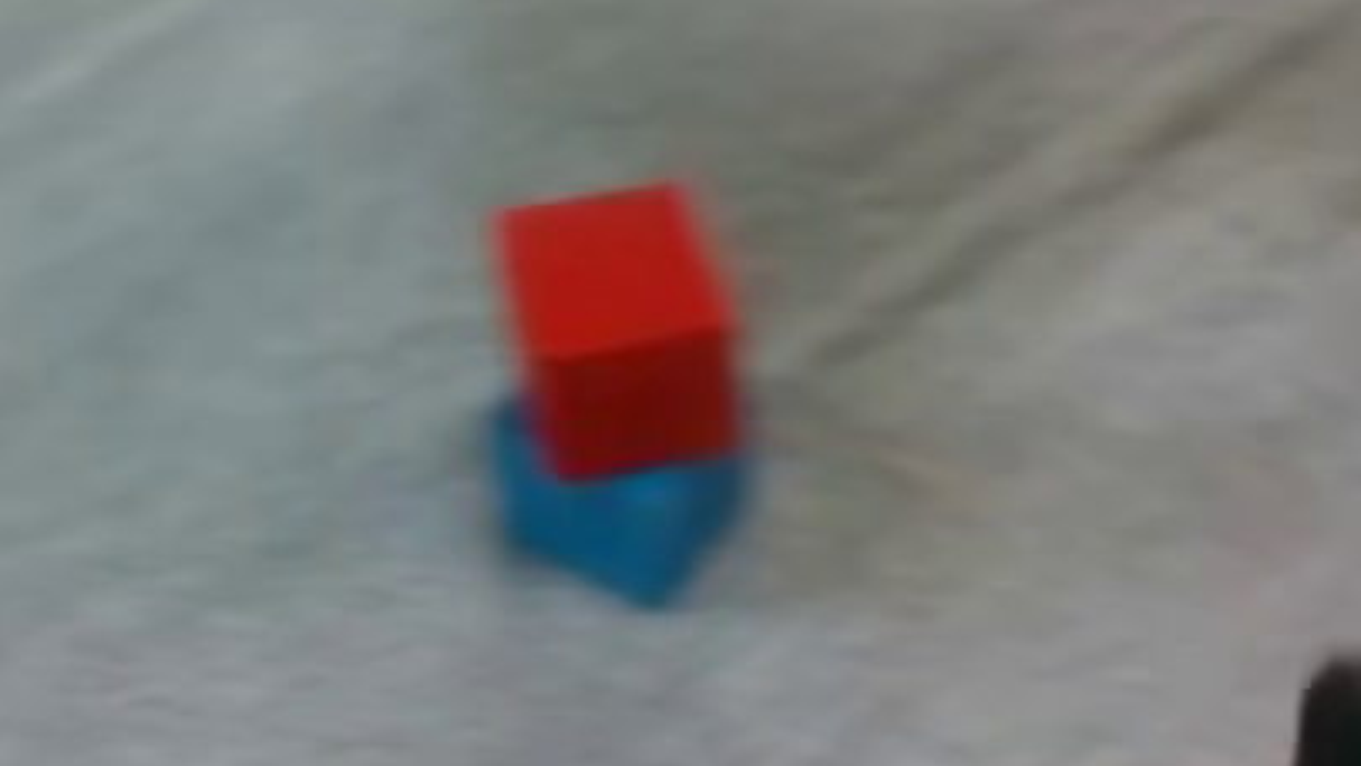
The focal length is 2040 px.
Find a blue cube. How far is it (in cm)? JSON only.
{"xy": [640, 529], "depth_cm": 39.3}
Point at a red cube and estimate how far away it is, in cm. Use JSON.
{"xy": [609, 277], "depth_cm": 37.8}
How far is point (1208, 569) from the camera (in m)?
0.396
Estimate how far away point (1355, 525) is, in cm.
39.7
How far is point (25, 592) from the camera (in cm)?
43.9
